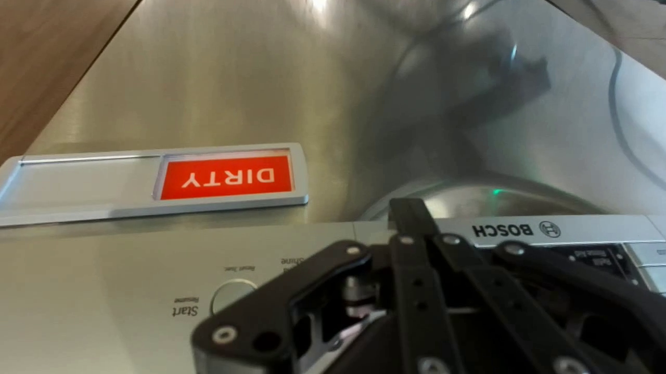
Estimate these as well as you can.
Can you tell how far the Start button at (227, 292) is from the camera, in cm? Answer: 18 cm or so.
From where this photo was taken, how far away is the spot at pixel (509, 65), in cm? Answer: 41 cm, roughly.
The spot at pixel (351, 83) and the DIRTY sign at (226, 178): which is further from the camera? Answer: The spot at pixel (351, 83), I'd say.
If I'm looking through this camera, how far away is the spot at pixel (316, 57), in cm? Answer: Close to 38 cm.
Roughly how far is the Start button at (227, 292) from the spot at pixel (347, 268) in the actual scene, in cm? Answer: Approximately 9 cm.
